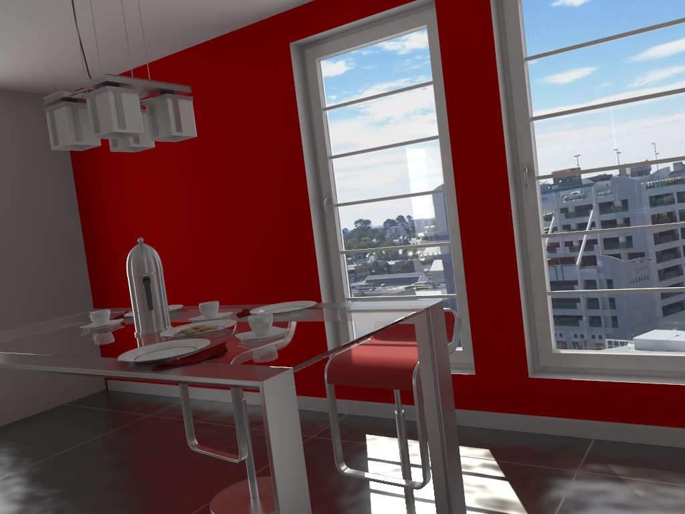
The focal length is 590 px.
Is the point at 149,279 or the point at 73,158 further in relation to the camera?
the point at 73,158

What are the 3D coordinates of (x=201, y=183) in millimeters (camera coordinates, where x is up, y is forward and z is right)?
(536, 4338, -1035)

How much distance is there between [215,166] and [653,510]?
3.30 m

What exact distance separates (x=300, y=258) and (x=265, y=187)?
54 cm

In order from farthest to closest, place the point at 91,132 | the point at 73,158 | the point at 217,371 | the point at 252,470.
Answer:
the point at 73,158
the point at 252,470
the point at 91,132
the point at 217,371

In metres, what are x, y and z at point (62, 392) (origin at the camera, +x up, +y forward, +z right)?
(-1.14, 4.97, -2.35)

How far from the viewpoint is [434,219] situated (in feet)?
11.5

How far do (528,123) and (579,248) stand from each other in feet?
2.32

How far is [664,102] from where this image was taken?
278cm

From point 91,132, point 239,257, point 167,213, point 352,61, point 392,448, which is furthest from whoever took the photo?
point 167,213

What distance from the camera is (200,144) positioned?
4.29 m

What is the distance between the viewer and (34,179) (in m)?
4.89

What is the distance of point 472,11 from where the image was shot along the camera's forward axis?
122 inches

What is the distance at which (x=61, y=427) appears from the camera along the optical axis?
433 centimetres

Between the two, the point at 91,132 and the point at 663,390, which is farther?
the point at 663,390

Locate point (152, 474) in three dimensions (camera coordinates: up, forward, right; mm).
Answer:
(-1193, 3250, -1039)

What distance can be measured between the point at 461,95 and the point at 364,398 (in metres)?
1.93

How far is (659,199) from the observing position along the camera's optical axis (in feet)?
9.34

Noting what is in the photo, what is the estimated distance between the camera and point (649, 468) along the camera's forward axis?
2640 mm

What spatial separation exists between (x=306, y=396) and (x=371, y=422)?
0.58m

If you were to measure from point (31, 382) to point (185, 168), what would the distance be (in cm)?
216

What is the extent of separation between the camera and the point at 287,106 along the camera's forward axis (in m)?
3.83

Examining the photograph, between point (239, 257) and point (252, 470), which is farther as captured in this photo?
point (239, 257)
